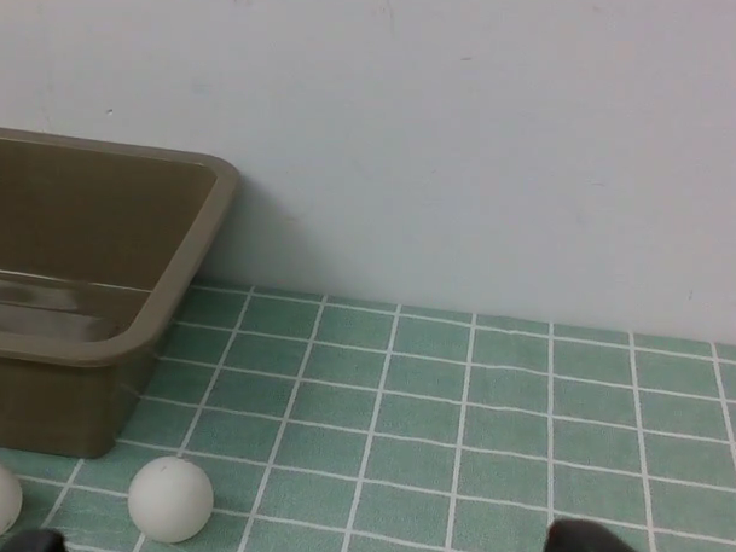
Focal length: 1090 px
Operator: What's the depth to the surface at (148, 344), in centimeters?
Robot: 50.6 centimeters.
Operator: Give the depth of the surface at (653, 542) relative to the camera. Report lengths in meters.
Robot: 0.543 meters.
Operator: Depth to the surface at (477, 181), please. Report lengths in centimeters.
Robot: 66.2 centimeters.
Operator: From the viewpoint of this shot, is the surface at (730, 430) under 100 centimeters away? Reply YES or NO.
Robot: YES.
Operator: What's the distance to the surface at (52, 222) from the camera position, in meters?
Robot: 0.689 meters.
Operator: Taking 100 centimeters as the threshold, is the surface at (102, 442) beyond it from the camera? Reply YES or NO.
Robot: NO.
